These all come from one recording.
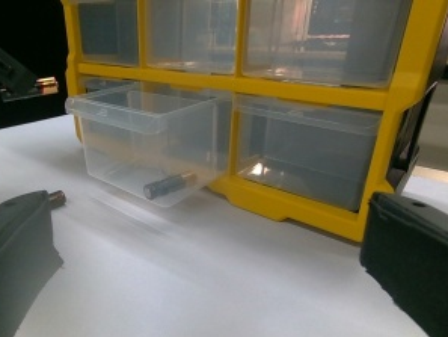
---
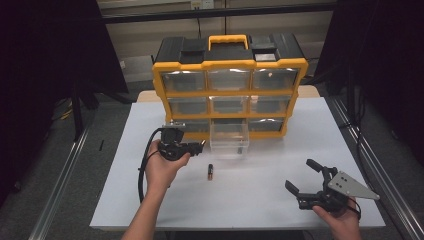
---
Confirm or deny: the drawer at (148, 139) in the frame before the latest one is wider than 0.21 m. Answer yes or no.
No

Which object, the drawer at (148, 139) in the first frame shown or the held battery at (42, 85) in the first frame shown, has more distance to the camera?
held battery

